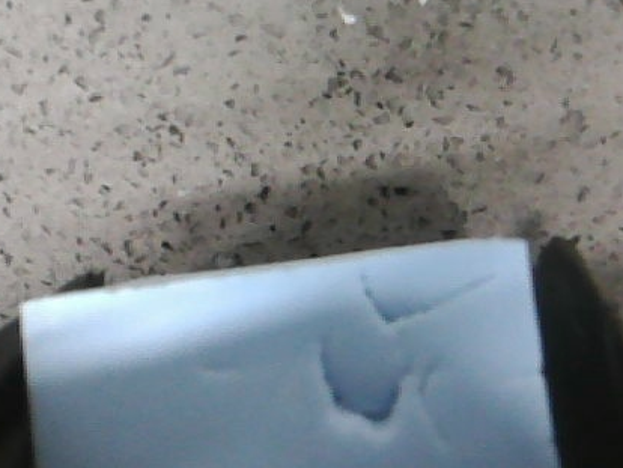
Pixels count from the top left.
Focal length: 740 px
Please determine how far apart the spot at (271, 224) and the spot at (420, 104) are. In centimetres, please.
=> ~3.8 centimetres
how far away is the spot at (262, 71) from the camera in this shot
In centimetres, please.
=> ~14.7 centimetres
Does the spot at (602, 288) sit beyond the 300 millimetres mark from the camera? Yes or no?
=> no
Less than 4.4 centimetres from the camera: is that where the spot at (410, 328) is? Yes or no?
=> no
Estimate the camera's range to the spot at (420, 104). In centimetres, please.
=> ~14.3 centimetres
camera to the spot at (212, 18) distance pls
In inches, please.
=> ~5.9 inches
